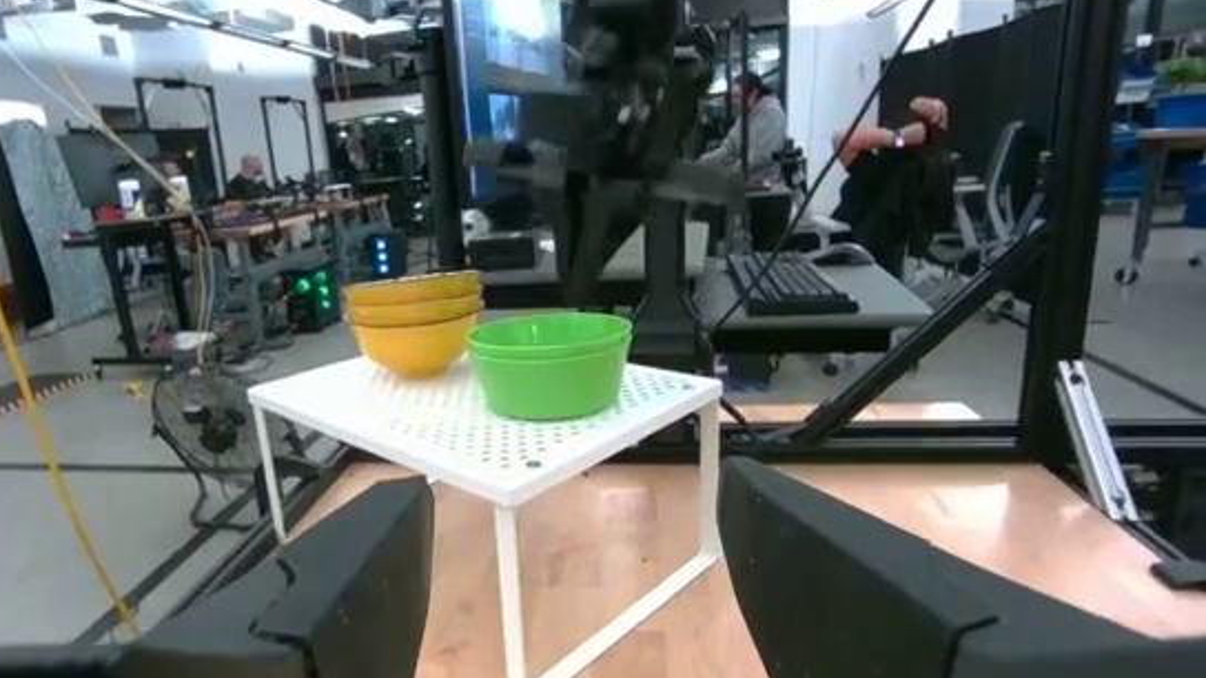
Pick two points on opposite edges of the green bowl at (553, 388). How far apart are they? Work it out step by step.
Physical size ≈ 9.4 cm
Edges: (485, 389), (621, 376)
Size in the image = √((621 − 485)² + (389 − 376)²) = 137 px
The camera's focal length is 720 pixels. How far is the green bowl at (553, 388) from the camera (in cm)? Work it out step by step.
Distance from the camera = focal length × physical size / size in the image = 720 × 9.4 / 137 = 49.4 cm
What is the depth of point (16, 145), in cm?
447.8
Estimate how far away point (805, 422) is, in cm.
75.3
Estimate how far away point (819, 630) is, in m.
0.078
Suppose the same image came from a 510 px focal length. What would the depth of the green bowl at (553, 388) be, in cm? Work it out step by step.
Distance from the camera = focal length × physical size / size in the image = 510 × 9.4 / 137 = 35.0 cm
